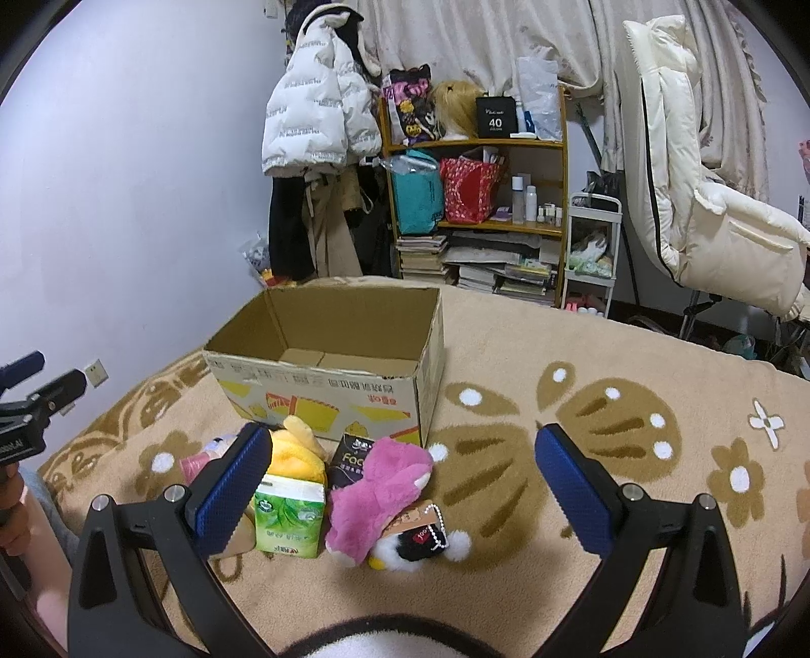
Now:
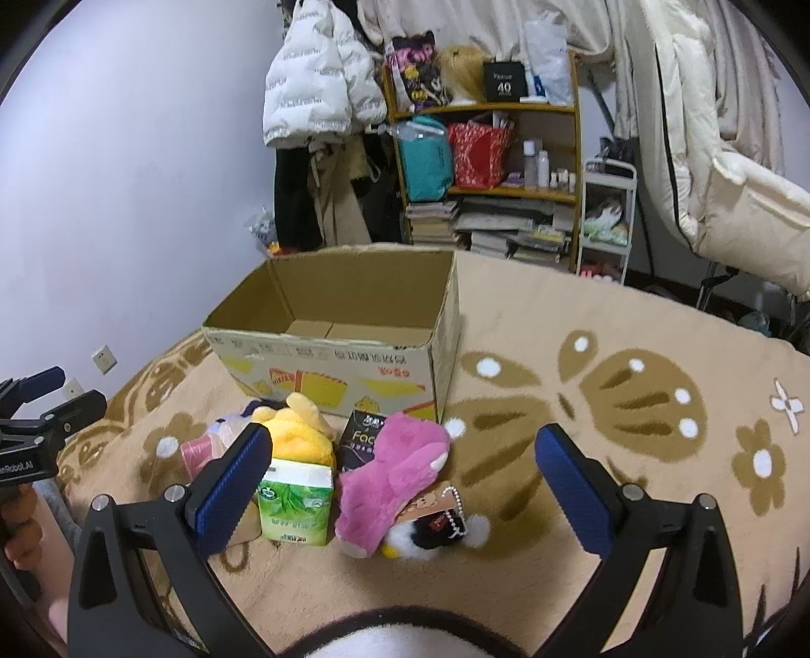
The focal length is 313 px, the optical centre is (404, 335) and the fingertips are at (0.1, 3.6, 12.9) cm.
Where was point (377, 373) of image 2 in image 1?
[366, 401]
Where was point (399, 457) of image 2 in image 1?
[386, 476]
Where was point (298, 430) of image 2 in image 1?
[294, 450]
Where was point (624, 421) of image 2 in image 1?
[599, 445]
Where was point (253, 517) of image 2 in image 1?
[248, 529]
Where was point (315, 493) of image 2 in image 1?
[309, 507]
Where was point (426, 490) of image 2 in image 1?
[410, 506]
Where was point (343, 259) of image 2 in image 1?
[335, 293]
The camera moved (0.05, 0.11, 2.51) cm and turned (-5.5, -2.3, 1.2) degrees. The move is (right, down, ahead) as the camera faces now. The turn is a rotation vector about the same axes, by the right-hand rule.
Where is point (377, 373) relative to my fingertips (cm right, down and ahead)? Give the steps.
Same point in image 1: (366, 401)
Lens distortion: small
With the camera's turn undone = (366, 401) rotated by (5.5, 2.3, -1.2) degrees = (380, 371)
Disparity in x = 380 − 377 = 3 px, too small to triangulate
Depth ≈ 24.0 cm
Right of the camera = (x − centre x) × depth / focal length = (377 − 404) × 24.0 / 313 = -2.1 cm
Down from the camera = (y − centre y) × depth / focal length = (373 − 335) × 24.0 / 313 = 2.9 cm
Offset = (right, down, depth) − fingertips = (-2.1, 2.9, 24.0) − (0.1, 3.6, 12.9) = (-2.2, -0.7, 11.1) cm
If I closed now, would that point be between the fingertips? no
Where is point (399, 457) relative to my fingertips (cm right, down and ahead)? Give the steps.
Same point in image 1: (386, 476)
Lens distortion: too large to triangulate
Depth ≈ 20.4 cm
Right of the camera ≈ -0.3 cm
Down from the camera ≈ 8.4 cm
Offset = (right, down, depth) − fingertips = (-0.3, 8.4, 20.4) − (0.1, 3.6, 12.9) = (-0.4, 4.8, 7.5) cm
If I closed now, would that point be between the fingertips? no
